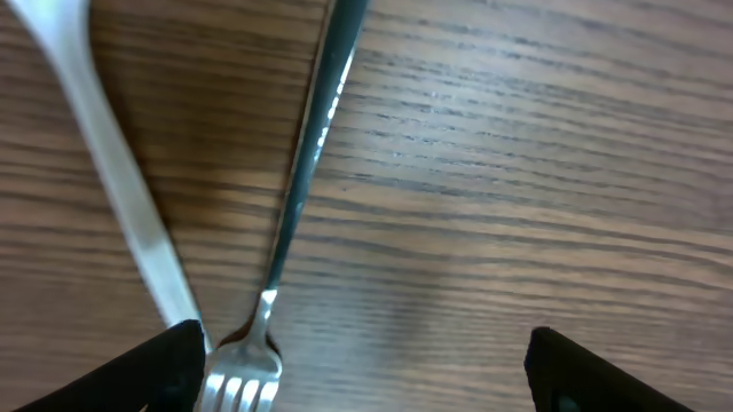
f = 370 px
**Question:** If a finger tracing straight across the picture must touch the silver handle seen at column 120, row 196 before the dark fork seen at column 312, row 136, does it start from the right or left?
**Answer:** left

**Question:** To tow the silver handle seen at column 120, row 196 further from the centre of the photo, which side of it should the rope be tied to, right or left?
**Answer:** left

